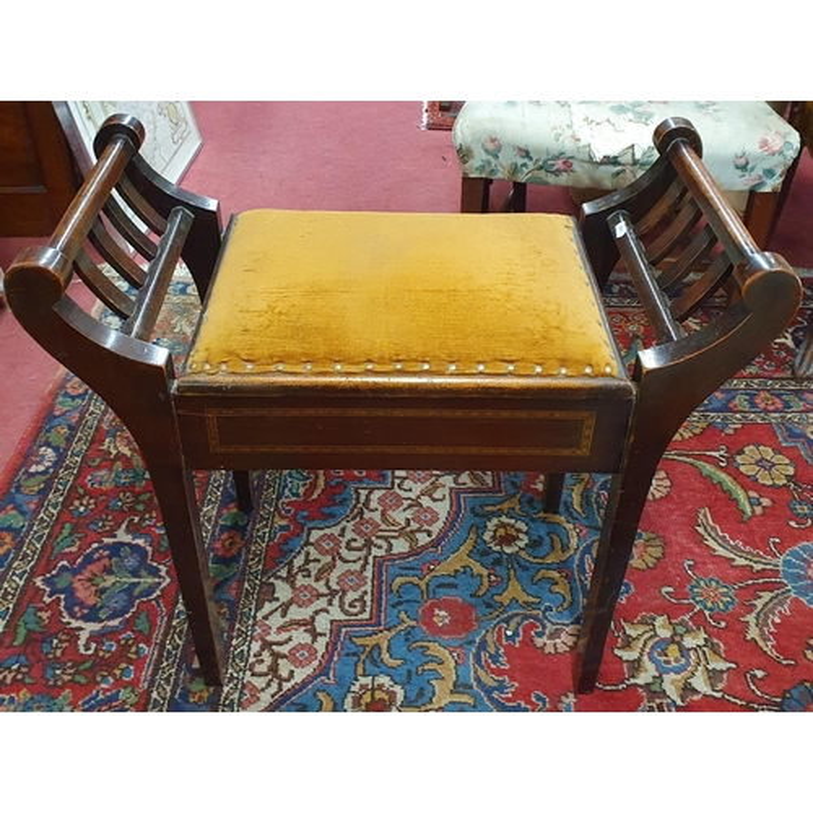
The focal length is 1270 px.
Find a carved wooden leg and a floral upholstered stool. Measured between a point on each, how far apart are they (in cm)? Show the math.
Carved wooden leg: pixel (191, 563), depth ~ 138.7 cm
Floral upholstered stool: pixel (621, 150), depth ~ 200.8 cm
Gap in the image plane ~ 81.7 cm
Depth gap = 200.8 - 138.7 = 62.1 cm
Distance = sqrt(gap in the image plane**2 + depth gap**2) = sqrt(81.7**2 + 62.1**2) = 102.6 cm
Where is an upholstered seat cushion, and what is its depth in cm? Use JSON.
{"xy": [404, 298], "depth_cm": 131.2}
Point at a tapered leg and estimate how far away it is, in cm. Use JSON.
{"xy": [612, 561], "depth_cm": 138.3}
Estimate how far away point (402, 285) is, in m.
1.33
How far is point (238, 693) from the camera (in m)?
1.51
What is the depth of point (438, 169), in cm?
275.2
